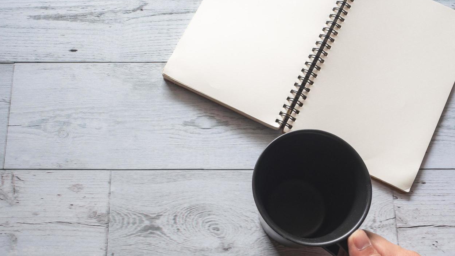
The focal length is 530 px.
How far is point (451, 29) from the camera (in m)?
0.450
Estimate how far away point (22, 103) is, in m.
0.459
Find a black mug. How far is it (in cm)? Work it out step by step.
Location: (311, 190)
Edge pixels: (277, 138), (347, 250)
Size in pixels = sqrt((347 - 277)^2 + (250 - 138)^2) = 132 px
True size ≈ 9.9 cm
Distance = focal length * true size / size in pixels = 530 * 9.9 / 132 = 39.8 cm
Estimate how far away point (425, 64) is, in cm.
44.6
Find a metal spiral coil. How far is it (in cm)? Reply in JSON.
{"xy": [321, 50], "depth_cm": 44.2}
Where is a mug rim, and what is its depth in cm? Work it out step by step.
Location: (304, 239)
Edge pixels: (256, 163), (362, 222)
Size in pixels = sqrt((362 - 256)^2 + (222 - 163)^2) = 121 px
True size ≈ 8.1 cm
Distance = focal length * true size / size in pixels = 530 * 8.1 / 121 = 35.5 cm
